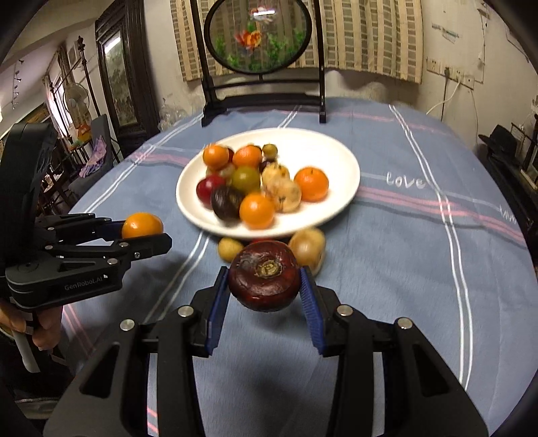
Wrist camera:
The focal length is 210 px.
Q1. If the aim is to nudge the orange fruit located at [312, 181] so it ends up further from the dark maroon fruit located at [227, 199], should the gripper contact the orange fruit located at [312, 181] on its left or right side from the camera's perspective?
A1. left

Q2. If a lamp at the camera lit two equally pale objects, which would get less light, the dark maroon fruit located at [227, 199] or the dark red fruit located at [264, 276]?
A2. the dark maroon fruit

